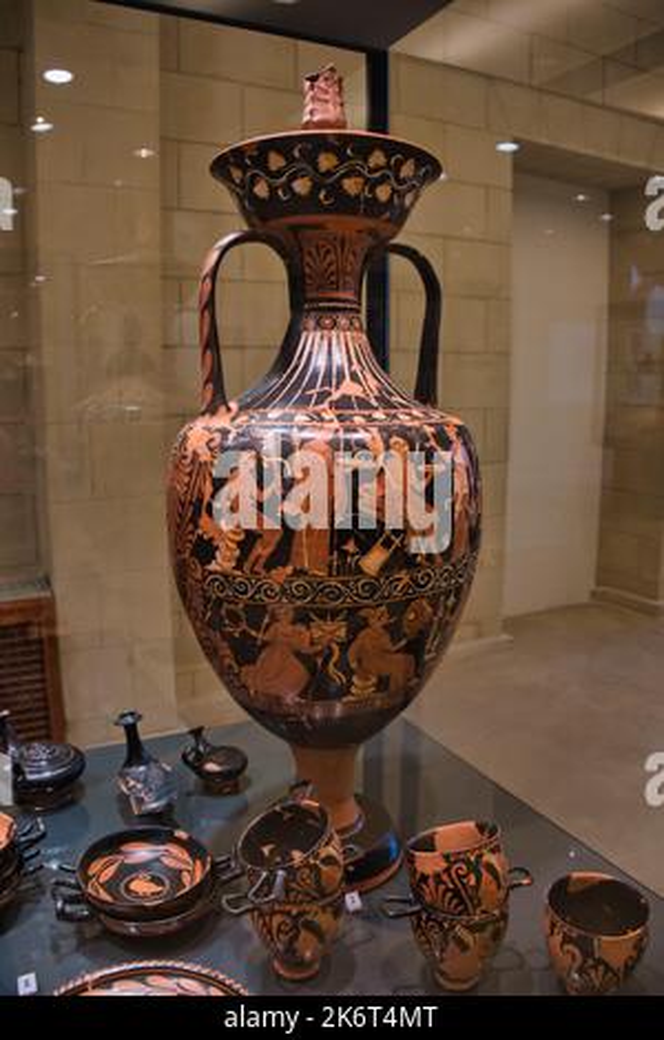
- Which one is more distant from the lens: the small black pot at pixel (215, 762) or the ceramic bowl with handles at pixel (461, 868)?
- The small black pot.
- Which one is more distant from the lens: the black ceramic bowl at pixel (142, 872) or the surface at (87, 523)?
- The surface at (87, 523).
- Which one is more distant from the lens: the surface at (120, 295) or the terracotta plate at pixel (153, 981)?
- The surface at (120, 295).
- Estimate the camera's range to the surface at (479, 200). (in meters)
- Approximately 1.894 meters.
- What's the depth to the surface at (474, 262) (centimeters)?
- Approximately 195.5 centimeters.
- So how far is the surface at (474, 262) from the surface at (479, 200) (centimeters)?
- Approximately 9.8 centimeters.
